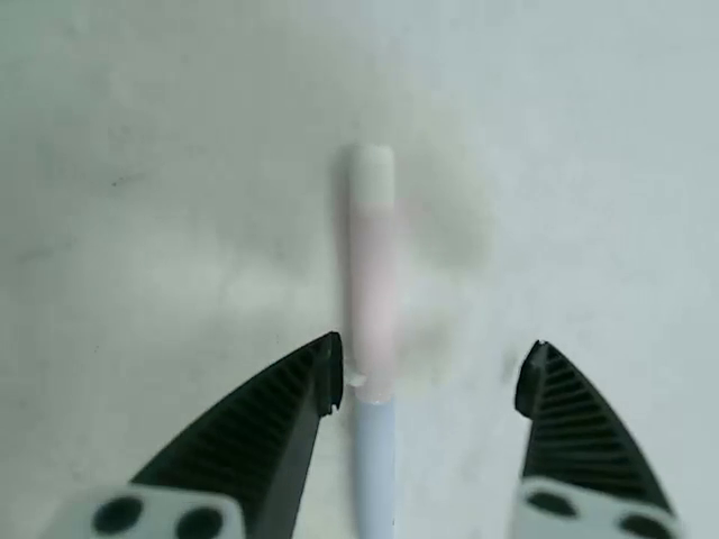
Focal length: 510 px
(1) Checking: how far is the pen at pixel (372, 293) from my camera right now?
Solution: 16.2 centimeters
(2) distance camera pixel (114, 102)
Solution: 14.2 centimeters
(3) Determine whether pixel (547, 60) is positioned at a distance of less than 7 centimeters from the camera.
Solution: no
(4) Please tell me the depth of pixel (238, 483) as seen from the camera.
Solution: 8.8 centimeters
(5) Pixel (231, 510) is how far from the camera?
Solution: 7.7 centimeters
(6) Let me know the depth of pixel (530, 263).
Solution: 16.0 centimeters
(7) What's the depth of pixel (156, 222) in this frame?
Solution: 15.6 centimeters
